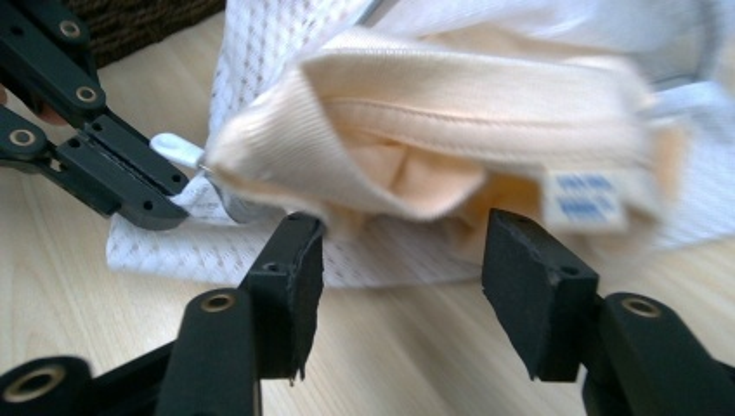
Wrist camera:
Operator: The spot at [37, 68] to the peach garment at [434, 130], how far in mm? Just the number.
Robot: 120
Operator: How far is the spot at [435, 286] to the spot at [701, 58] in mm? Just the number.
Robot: 171
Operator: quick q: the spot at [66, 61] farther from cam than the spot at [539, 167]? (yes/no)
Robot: Yes.
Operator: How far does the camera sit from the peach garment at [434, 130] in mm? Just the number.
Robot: 86
